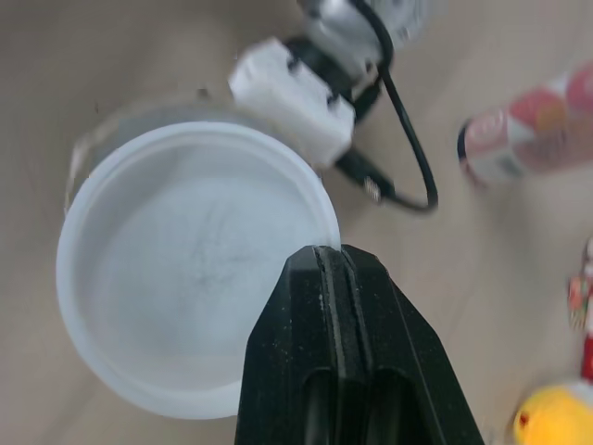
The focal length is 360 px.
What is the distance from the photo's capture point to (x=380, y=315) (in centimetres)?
6.4

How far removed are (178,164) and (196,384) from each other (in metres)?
0.06

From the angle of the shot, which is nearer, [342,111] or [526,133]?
[342,111]

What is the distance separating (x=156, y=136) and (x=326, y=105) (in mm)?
76

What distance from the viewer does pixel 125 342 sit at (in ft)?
0.31

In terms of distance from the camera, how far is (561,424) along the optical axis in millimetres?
292

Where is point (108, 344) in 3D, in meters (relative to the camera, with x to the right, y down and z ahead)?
(-0.047, 0.031, 0.090)

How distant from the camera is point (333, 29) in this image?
18.5 cm

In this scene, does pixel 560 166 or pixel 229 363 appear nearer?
pixel 229 363

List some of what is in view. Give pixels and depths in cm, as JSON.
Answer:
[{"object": "lid", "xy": [182, 311], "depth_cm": 10.2}]

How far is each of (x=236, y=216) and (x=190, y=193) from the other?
14 millimetres

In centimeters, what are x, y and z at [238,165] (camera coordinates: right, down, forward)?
(-1.6, -1.5, 9.8)

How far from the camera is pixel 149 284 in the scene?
9.9cm

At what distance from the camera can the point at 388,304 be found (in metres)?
0.07

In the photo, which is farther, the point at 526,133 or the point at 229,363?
the point at 526,133

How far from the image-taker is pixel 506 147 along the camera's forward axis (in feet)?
0.92

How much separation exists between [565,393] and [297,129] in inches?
13.26

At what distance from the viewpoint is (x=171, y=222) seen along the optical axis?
3.94 inches
